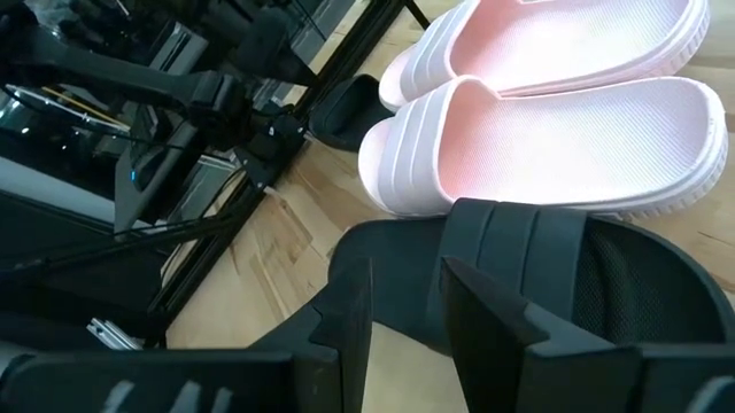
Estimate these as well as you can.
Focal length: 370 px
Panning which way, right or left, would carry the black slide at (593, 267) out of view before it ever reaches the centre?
Left.

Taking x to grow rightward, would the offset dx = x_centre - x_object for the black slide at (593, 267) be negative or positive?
Negative.

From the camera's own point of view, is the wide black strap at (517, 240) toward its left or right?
Right.

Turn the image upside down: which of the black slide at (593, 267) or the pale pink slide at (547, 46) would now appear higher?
The black slide.

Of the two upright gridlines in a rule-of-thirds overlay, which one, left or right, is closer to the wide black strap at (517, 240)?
Right.

